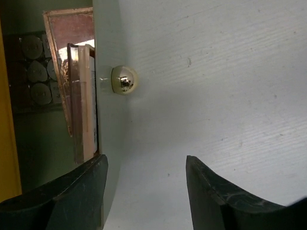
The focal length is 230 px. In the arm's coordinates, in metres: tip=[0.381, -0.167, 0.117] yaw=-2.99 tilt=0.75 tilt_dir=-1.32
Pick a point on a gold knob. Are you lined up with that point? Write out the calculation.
Gold knob: at (124, 80)
Spot straight below the gripper: (159, 137)
Offset right in the picture ≈ -0.020 m
Offset up in the picture ≈ 0.054 m
Picture right, in the arm's axes = (cos(yaw), sin(yaw)) = (cos(-2.99), sin(-2.99)) = (-0.989, -0.151)
Picture up, in the arm's axes = (-sin(yaw), cos(yaw)) = (0.151, -0.989)
Move = offset right × picture right + offset up × picture up = -0.020 × (-0.989, -0.151) + 0.054 × (0.151, -0.989) = (0.028, -0.050) m
New position = tip + move = (0.381, -0.167) + (0.028, -0.050) = (0.409, -0.217) m
Distance to move = √(0.028² + (-0.050)²) = 0.057 m
Lined up (within 0.02 m)? 0.057 ≥ 0.02, so no
